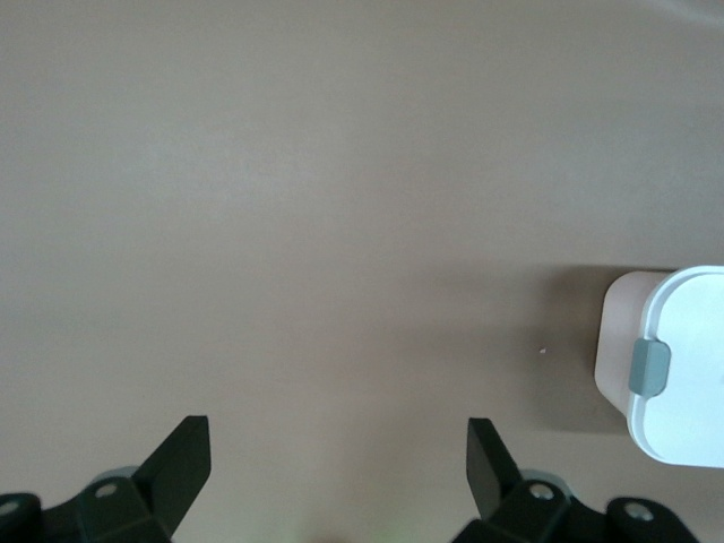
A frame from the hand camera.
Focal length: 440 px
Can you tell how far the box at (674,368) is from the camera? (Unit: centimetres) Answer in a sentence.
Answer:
Seen from the camera, the box at (674,368) lies at a depth of 49.6 cm.
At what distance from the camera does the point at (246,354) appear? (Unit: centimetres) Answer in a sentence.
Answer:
The point at (246,354) lies at roughly 65.0 cm from the camera.
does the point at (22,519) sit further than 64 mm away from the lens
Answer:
Yes.
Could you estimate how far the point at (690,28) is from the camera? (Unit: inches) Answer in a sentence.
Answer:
The estimated depth of the point at (690,28) from the camera is 23.2 in.
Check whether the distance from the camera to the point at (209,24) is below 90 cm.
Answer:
Yes.
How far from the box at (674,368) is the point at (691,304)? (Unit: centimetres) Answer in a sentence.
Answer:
The box at (674,368) lies at a distance from the point at (691,304) of about 7.5 cm.
